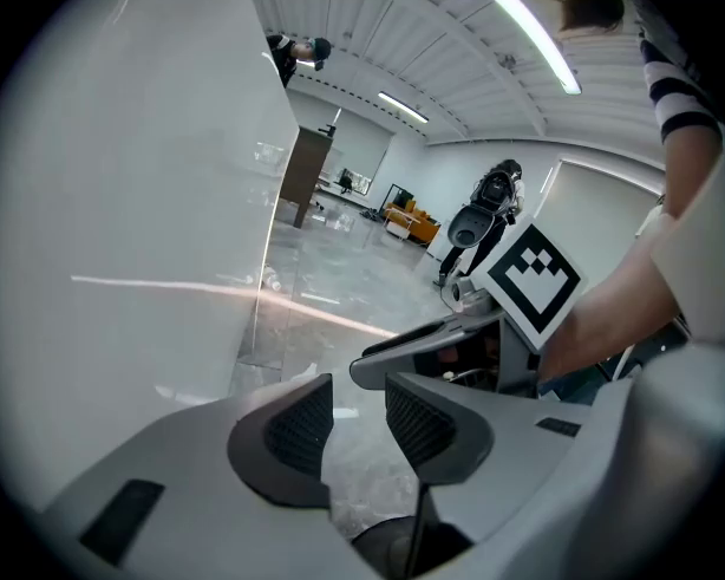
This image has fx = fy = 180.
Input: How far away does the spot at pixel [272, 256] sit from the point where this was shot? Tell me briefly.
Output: Depth: 852 mm.
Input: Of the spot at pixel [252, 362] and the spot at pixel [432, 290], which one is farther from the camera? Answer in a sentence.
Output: The more distant is the spot at pixel [432, 290].
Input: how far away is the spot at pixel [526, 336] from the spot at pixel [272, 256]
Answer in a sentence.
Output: That's roughly 973 mm.
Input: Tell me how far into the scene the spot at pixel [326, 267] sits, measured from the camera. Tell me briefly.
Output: Somewhere near 1006 mm.
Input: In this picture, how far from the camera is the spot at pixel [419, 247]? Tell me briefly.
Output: Close to 3273 mm.
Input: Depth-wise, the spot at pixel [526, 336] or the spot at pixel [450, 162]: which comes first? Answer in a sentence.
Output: That's the spot at pixel [526, 336].
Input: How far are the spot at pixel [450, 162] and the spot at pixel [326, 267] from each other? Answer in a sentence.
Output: It comes to 4127 mm.
